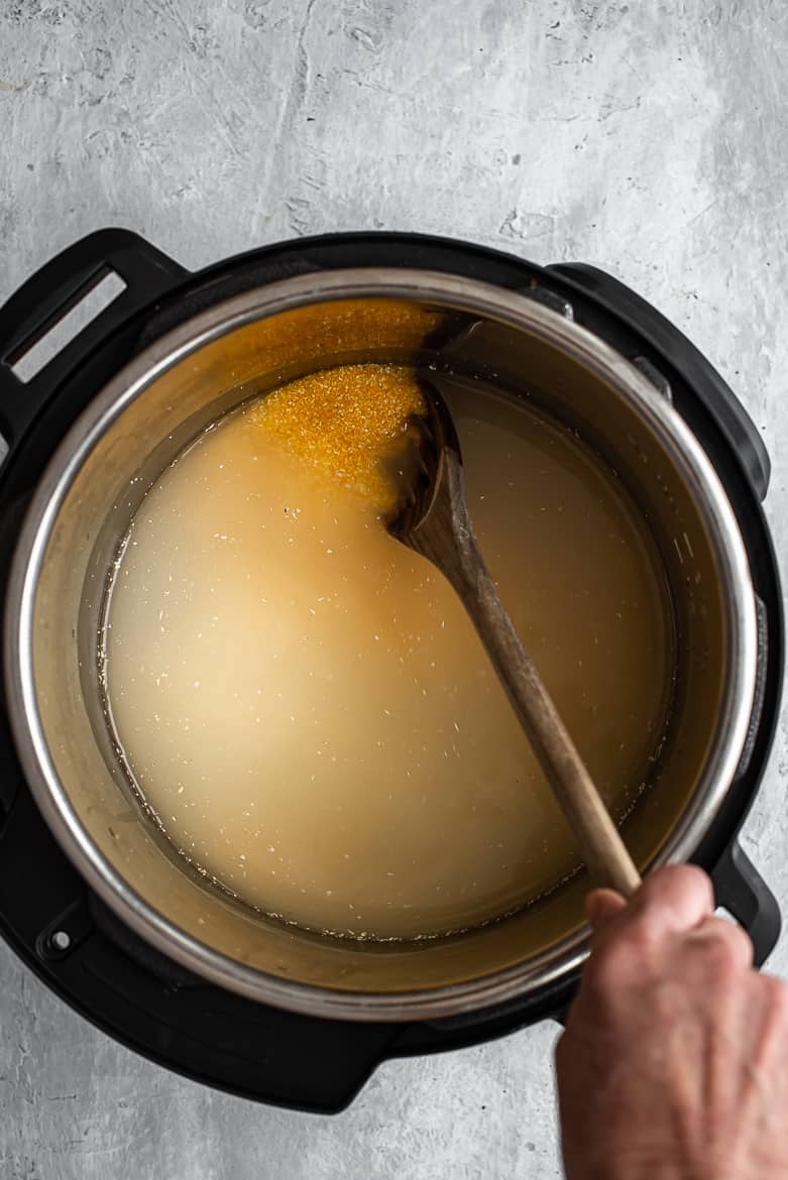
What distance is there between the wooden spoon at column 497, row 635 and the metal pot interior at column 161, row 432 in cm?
13.8
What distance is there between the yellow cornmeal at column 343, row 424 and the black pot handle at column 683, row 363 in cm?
13.5
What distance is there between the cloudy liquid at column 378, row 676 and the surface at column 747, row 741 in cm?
13.9
